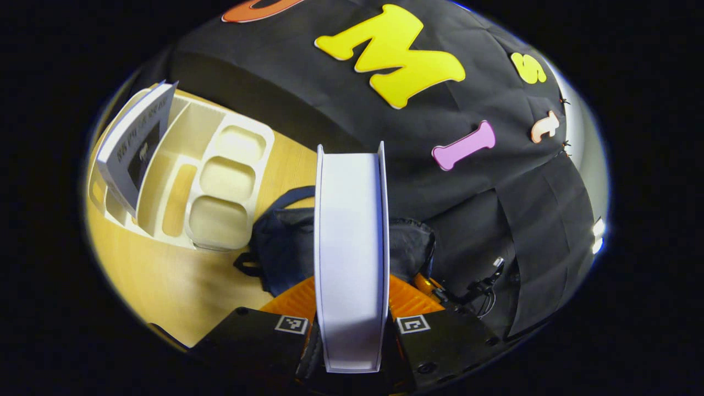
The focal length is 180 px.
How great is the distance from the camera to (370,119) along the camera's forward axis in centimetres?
47.8

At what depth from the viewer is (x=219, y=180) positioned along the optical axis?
200 mm

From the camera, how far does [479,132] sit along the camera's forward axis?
443 mm

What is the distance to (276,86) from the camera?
0.343 meters

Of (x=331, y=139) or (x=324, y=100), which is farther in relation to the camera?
(x=331, y=139)

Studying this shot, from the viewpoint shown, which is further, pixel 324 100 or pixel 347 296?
pixel 324 100

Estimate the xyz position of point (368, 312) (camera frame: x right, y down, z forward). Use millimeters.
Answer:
(11, 78, 86)

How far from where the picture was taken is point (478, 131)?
1.446ft

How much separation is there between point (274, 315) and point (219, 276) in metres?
0.303

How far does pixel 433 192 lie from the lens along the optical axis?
0.773 meters

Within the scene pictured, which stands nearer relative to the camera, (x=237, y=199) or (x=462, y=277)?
(x=237, y=199)

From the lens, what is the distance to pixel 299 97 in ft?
1.281

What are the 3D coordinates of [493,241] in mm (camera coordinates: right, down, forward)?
(804, 268, 723)

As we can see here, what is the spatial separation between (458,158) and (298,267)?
69.1 cm

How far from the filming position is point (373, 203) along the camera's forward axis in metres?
0.106

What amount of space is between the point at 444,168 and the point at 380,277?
700 millimetres

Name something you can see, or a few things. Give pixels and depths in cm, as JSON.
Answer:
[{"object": "book", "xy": [351, 247], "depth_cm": 9.8}, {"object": "schoolbag", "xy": [286, 241], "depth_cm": 37.1}]

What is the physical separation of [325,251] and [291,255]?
31.3cm
